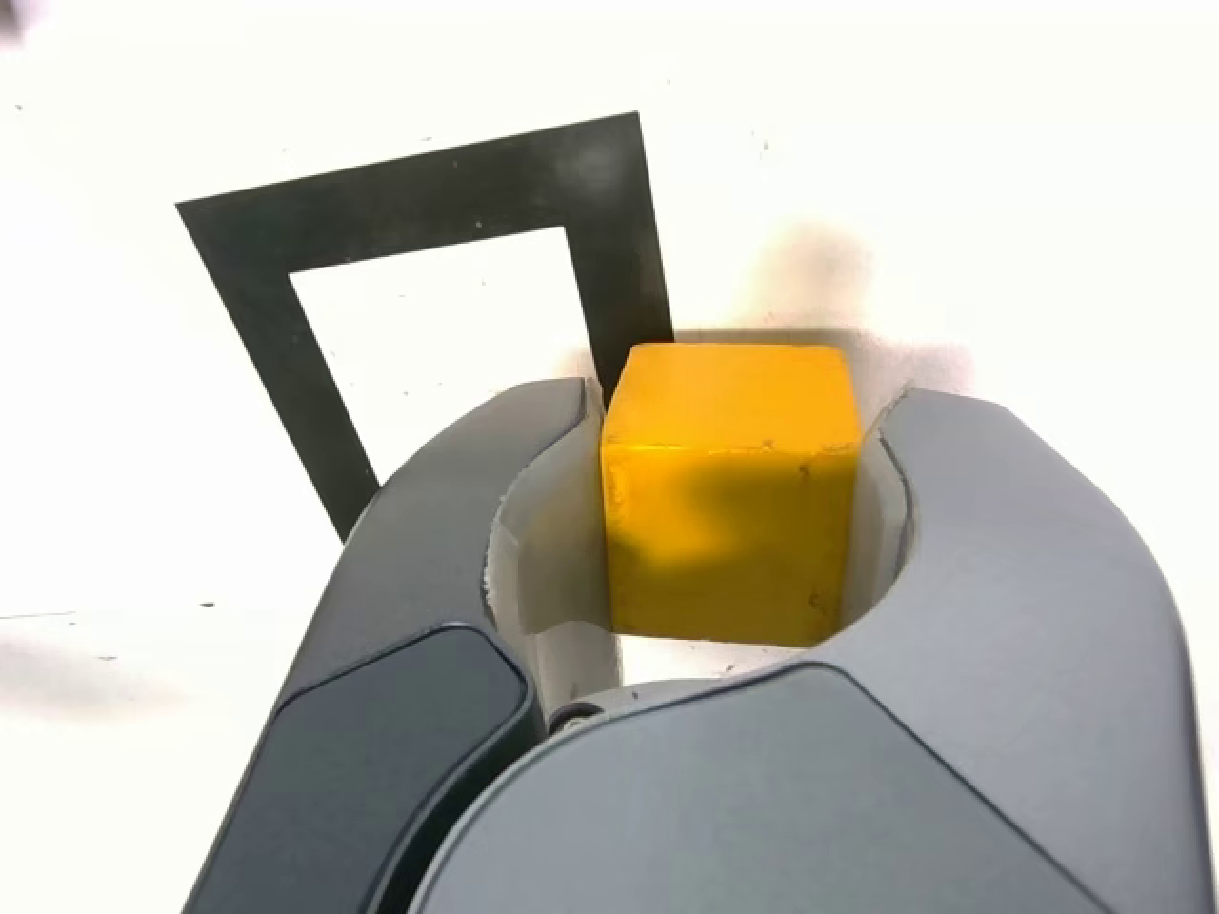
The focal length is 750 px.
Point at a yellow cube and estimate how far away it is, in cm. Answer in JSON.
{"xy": [726, 494], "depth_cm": 11.1}
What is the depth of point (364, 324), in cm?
16.4
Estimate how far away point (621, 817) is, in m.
0.05
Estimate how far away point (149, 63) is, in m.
0.14
